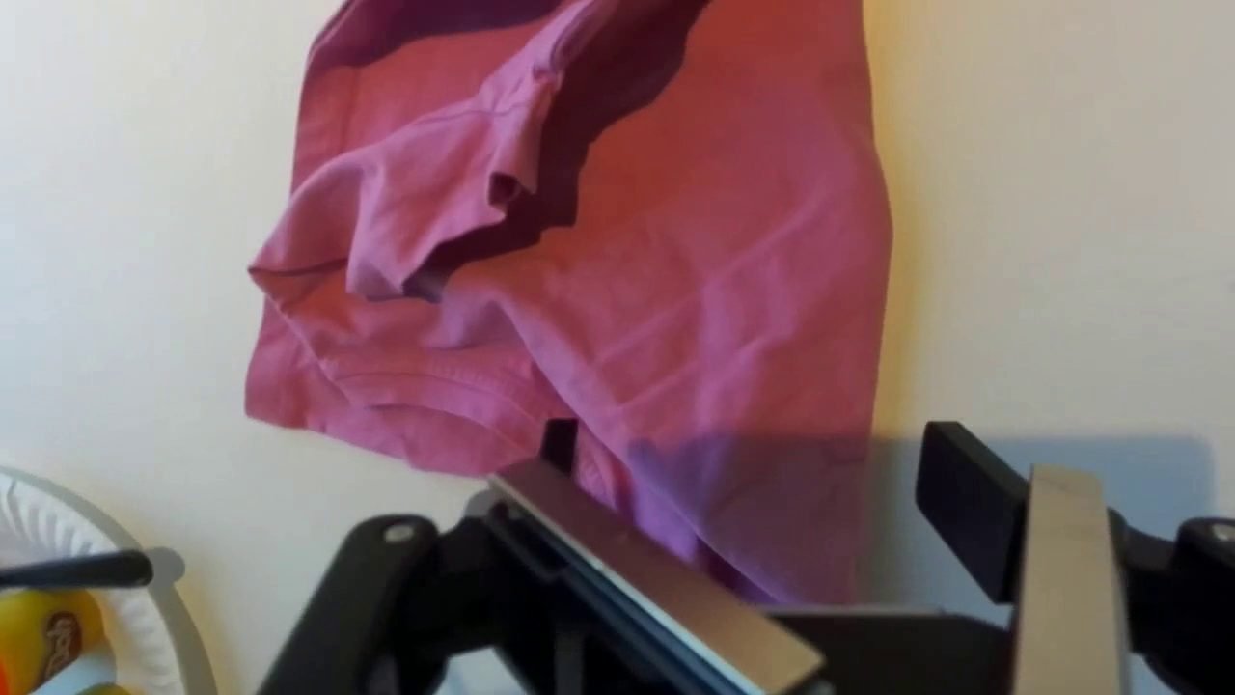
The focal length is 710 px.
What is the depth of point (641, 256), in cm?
23.2
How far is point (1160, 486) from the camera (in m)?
0.234
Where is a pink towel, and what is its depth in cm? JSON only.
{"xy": [581, 239], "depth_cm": 23.8}
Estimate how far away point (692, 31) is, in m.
0.228
